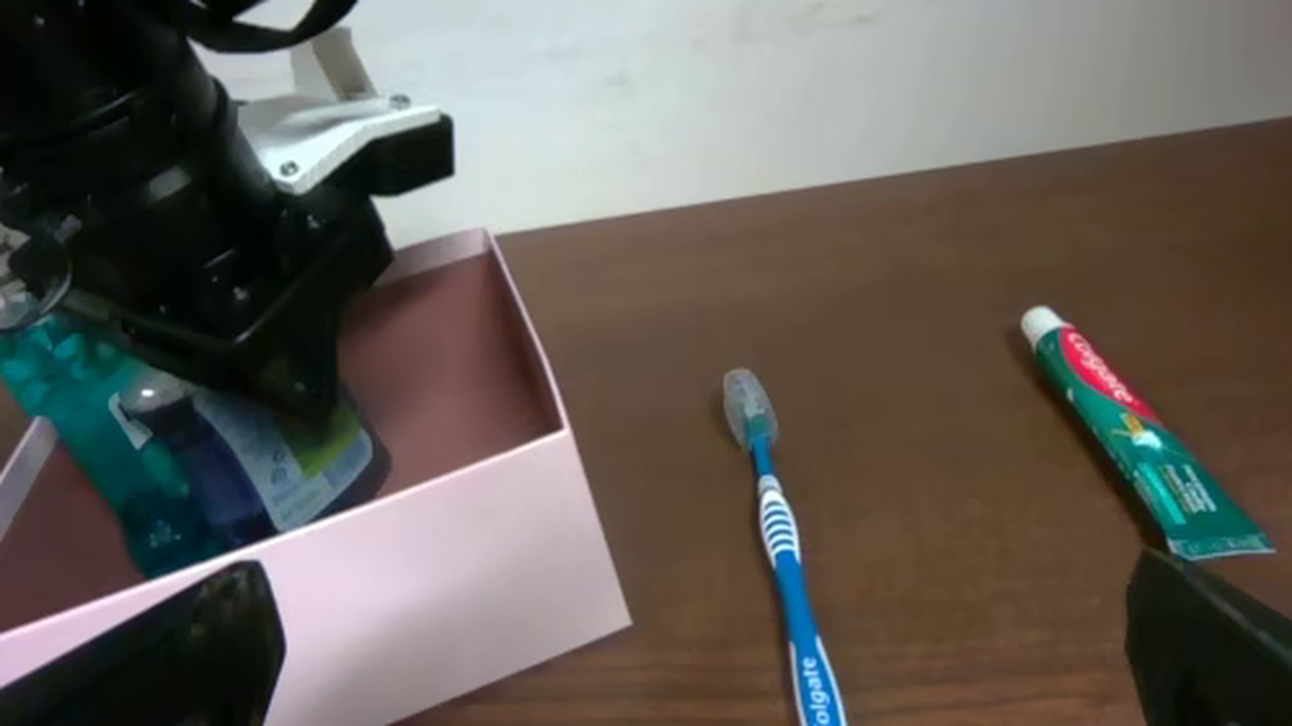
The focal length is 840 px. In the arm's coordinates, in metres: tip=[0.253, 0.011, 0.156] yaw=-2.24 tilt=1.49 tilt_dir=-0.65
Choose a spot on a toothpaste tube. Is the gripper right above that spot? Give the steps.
Toothpaste tube: at (1208, 525)
Going straight down, the gripper lands: below the picture
Offset right in the picture ≈ 0.153 m
Offset up in the picture ≈ 0.144 m
Picture right, in the arm's axes = (cos(yaw), sin(yaw)) = (cos(-2.24), sin(-2.24)) = (-0.620, -0.784)
Picture up, in the arm's axes = (-sin(yaw), cos(yaw)) = (0.784, -0.620)
Move = offset right × picture right + offset up × picture up = 0.153 × (-0.620, -0.784) + 0.144 × (0.784, -0.620) = (0.018, -0.209) m
New position = tip + move = (0.253, 0.011) + (0.018, -0.209) = (0.271, -0.198) m
Length of the move = √(0.018² + (-0.209)²) = 0.210 m
Lined up (within 0.02 m)? 0.210 ≥ 0.02, so no
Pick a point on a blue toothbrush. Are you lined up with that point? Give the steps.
Blue toothbrush: at (748, 406)
Going straight down, the gripper lands: below the picture
Offset right in the picture ≈ 0.002 m
Offset up in the picture ≈ 0.233 m
Picture right, in the arm's axes = (cos(yaw), sin(yaw)) = (cos(-2.24), sin(-2.24)) = (-0.620, -0.784)
Picture up, in the arm's axes = (-sin(yaw), cos(yaw)) = (0.784, -0.620)
Move = offset right × picture right + offset up × picture up = 0.002 × (-0.620, -0.784) + 0.233 × (0.784, -0.620) = (0.181, -0.146) m
New position = tip + move = (0.253, 0.011) + (0.181, -0.146) = (0.434, -0.135) m
Length of the move = √(0.181² + (-0.146)²) = 0.233 m
Lined up (within 0.02 m)? 0.233 ≥ 0.02, so no
